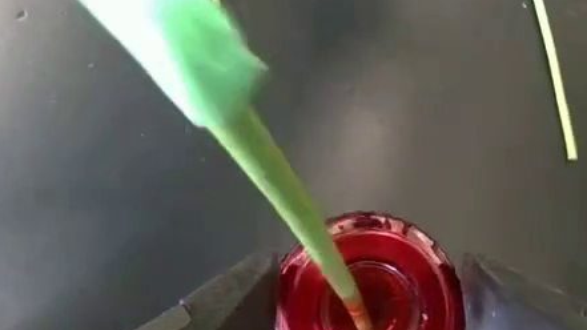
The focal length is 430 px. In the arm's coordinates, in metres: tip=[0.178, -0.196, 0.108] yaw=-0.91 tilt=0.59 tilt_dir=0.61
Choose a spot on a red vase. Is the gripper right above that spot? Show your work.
Red vase: at (431, 286)
Where the gripper would land: (375, 273)
Offset right in the image ~ 0.011 m
Offset up in the image ~ -0.004 m
Image right, in the arm's axes = (cos(yaw), sin(yaw)) = (cos(-0.91), sin(-0.91)) = (0.614, -0.790)
Image up, in the arm's axes = (-sin(yaw), cos(yaw)) = (0.790, 0.614)
Move = offset right * image right + offset up * image up = 0.011 * (0.614, -0.790) + (-0.004) * (0.790, 0.614) = (0.004, -0.011) m
Goal = tip + move = (0.178, -0.196) + (0.004, -0.011) = (0.182, -0.207) m
Length of the move = sqrt(0.004**2 + (-0.011)**2) = 0.012 m
Lined up (within 0.02 m)? 0.012 < 0.02, so yes
